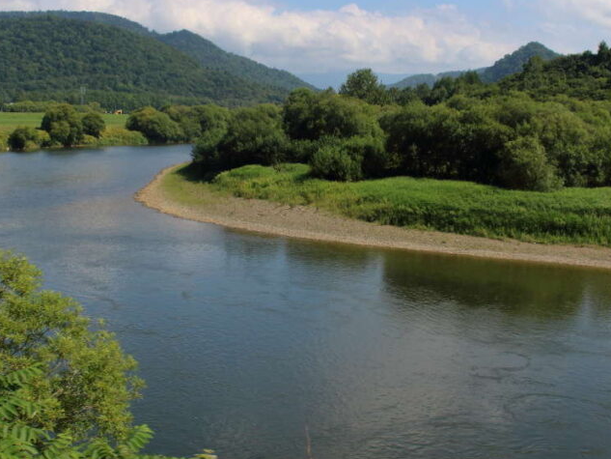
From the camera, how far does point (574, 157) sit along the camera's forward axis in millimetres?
33355

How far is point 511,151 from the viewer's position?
110 ft

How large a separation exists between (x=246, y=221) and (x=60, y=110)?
1962 inches

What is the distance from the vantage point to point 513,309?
20893mm

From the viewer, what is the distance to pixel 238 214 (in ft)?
122

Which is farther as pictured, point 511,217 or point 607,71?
point 607,71

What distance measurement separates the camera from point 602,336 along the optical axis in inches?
721

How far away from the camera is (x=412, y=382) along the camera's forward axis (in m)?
15.1

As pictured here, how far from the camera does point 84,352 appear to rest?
1038cm

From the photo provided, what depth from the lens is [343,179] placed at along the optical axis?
39.0 m

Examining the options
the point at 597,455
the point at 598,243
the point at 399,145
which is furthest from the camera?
the point at 399,145

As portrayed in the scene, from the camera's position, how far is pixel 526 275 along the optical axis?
25678 millimetres

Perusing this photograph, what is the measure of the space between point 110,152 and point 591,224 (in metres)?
53.7

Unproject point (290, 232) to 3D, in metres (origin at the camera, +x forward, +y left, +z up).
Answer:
(33.23, 0.71, -0.13)

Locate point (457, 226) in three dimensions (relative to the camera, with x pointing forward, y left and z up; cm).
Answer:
(3200, -686, 13)

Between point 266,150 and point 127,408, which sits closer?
point 127,408

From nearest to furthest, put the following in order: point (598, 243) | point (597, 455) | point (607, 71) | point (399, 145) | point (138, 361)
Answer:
point (597, 455) < point (138, 361) < point (598, 243) < point (399, 145) < point (607, 71)

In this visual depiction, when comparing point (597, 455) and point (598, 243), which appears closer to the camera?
point (597, 455)

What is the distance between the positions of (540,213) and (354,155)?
12.1 meters

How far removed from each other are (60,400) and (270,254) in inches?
721

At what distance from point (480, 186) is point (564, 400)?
20781 millimetres

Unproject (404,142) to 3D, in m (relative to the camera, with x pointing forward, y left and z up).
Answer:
(38.98, -5.48, 4.79)

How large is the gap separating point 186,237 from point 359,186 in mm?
10462
